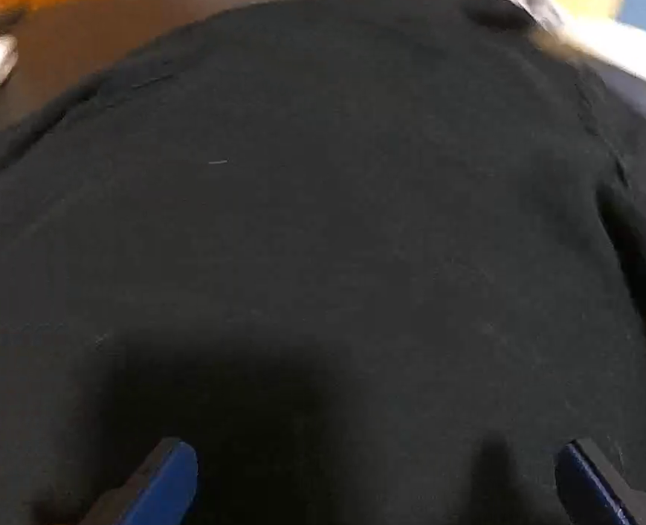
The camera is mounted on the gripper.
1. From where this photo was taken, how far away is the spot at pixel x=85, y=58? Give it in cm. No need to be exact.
Approx. 38 cm
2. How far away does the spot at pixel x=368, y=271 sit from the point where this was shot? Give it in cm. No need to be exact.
Approx. 18 cm
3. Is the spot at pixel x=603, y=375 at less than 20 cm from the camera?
Yes
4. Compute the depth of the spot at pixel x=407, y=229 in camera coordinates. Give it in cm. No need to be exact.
Approx. 19 cm
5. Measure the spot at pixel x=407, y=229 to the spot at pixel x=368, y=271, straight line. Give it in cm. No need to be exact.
Approx. 3 cm
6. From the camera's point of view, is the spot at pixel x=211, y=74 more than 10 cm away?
Yes
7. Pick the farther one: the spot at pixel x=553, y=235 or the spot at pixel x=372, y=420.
The spot at pixel x=553, y=235
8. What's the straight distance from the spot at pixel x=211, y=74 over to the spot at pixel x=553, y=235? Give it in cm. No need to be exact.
Approx. 24 cm
